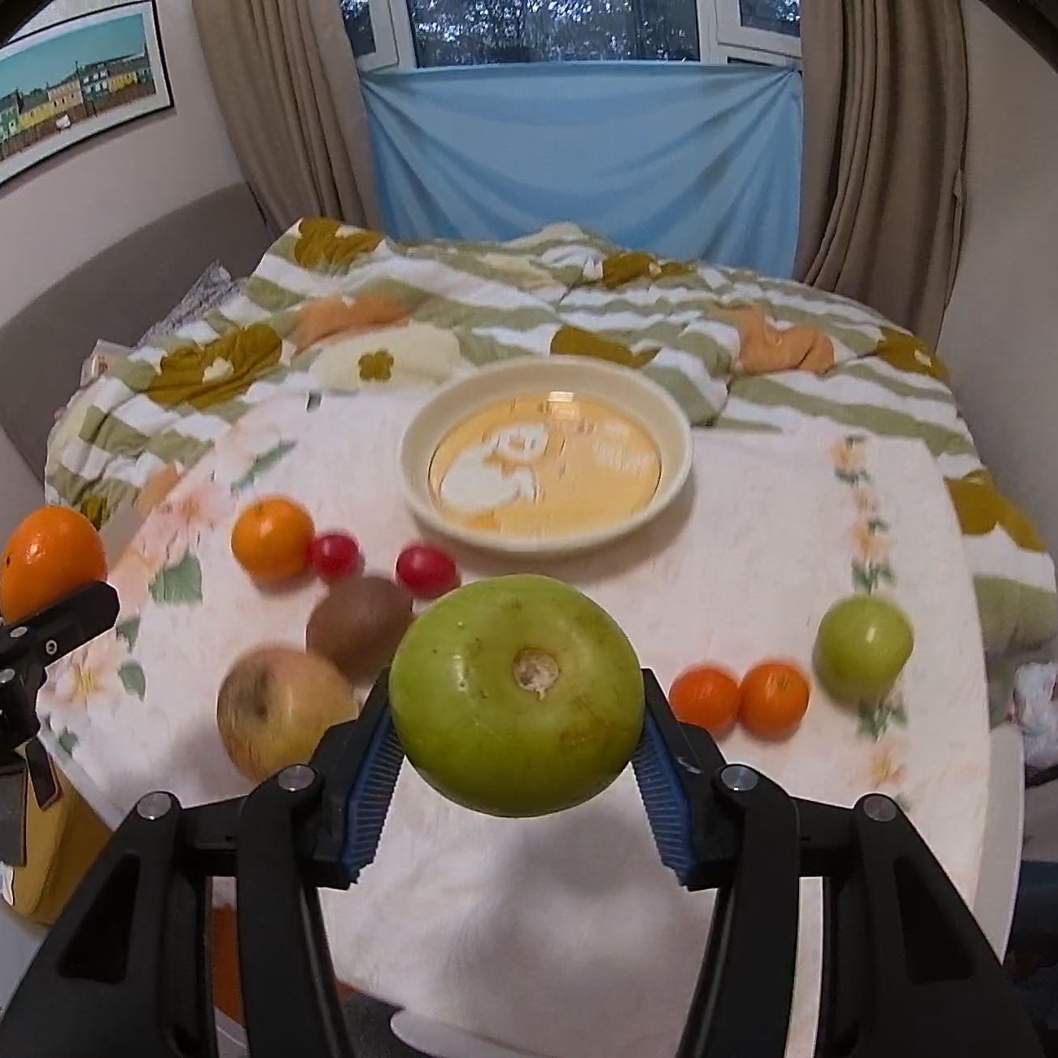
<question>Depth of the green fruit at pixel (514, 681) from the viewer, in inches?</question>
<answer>3.3in.</answer>
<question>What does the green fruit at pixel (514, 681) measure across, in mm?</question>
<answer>48mm.</answer>
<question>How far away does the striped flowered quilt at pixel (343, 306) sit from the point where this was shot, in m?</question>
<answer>0.877m.</answer>
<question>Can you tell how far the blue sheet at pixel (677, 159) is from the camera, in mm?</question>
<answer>1019mm.</answer>
